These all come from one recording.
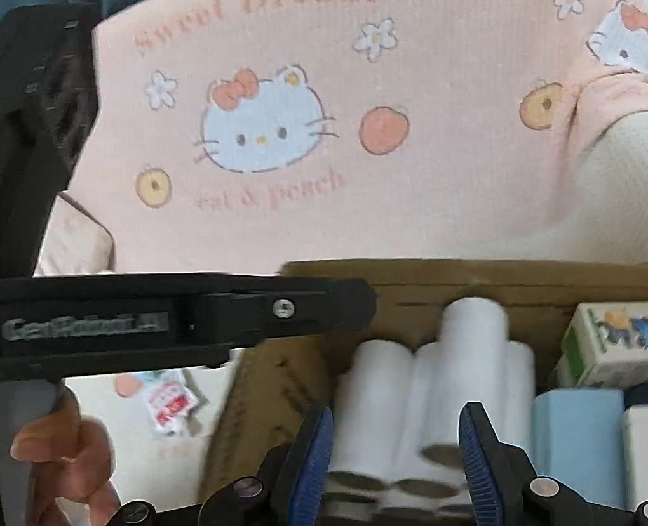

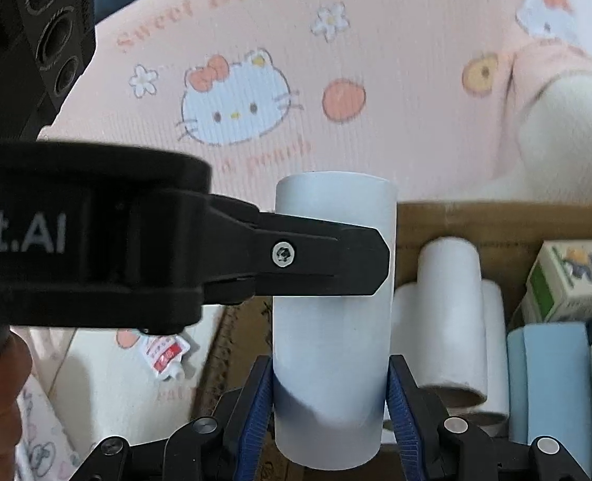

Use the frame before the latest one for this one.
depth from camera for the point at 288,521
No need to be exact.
approx. 3 inches
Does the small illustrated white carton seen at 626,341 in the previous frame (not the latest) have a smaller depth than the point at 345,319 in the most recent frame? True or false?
false
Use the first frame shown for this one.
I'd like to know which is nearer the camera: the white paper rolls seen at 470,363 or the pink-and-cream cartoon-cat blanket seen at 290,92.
the white paper rolls
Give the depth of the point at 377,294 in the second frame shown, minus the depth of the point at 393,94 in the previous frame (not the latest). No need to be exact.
-14 inches
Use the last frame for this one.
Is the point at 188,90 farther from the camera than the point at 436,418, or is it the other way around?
the point at 188,90
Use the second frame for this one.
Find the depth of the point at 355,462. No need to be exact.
approx. 4 inches
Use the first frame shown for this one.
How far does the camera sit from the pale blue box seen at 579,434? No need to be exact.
approx. 7 inches
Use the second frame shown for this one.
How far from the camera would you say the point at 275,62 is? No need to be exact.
approx. 17 inches
